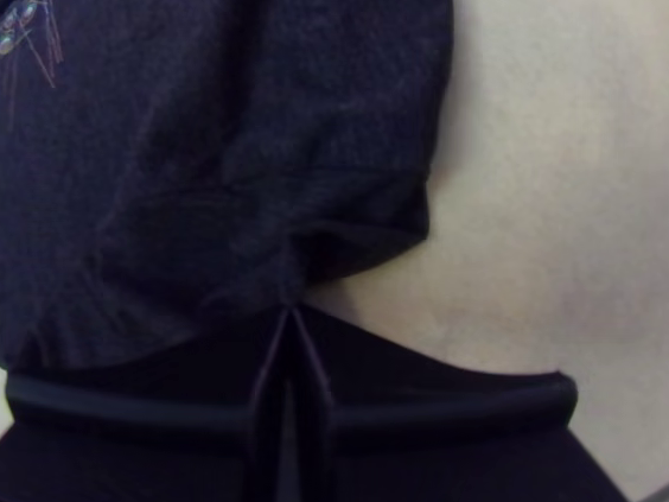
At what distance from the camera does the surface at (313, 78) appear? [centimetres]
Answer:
12.2 centimetres.
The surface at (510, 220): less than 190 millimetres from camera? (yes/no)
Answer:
Yes.
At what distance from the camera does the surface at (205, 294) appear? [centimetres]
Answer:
14.1 centimetres.
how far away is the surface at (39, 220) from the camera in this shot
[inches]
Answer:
6.8 inches.
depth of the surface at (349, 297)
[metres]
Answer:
0.128 metres.
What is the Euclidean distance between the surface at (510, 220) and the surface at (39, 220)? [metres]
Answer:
0.215 metres.
